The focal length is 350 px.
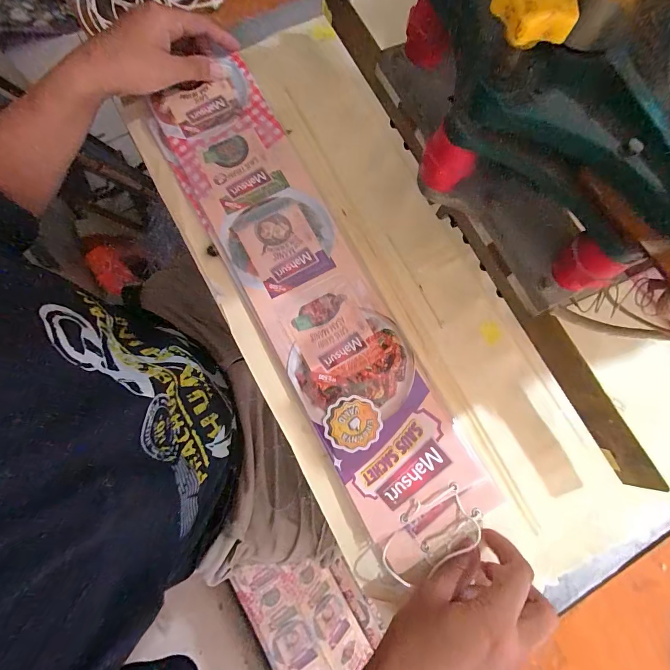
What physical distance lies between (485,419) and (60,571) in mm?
362

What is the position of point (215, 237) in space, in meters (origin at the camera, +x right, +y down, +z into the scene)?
(-0.133, -0.109, 0.391)

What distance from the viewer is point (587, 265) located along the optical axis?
0.809 feet

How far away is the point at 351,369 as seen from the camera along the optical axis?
1.165 ft

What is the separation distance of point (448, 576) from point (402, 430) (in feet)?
0.402

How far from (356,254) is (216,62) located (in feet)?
0.929

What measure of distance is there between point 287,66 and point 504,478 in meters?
0.543

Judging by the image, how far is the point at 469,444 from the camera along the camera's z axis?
34.4cm

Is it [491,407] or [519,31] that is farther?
[491,407]

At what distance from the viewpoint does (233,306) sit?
1.228ft

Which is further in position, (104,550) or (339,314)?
(339,314)

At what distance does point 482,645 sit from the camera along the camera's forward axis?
0.247 meters

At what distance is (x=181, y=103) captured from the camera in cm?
41.6

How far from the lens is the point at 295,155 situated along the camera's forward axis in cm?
41.3

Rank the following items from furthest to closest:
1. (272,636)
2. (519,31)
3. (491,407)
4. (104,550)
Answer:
(272,636)
(491,407)
(104,550)
(519,31)

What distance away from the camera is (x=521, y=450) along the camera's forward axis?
13.83 inches

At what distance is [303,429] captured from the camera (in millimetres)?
350

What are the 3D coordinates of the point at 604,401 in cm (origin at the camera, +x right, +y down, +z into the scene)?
(23.2, 5.8, 30.3)

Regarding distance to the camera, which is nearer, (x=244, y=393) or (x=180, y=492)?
(x=180, y=492)

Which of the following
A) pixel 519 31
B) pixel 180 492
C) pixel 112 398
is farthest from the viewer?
pixel 180 492

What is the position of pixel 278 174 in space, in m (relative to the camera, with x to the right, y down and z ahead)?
(-0.064, -0.184, 0.402)

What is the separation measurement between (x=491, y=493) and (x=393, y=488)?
0.309ft

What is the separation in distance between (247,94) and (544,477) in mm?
538
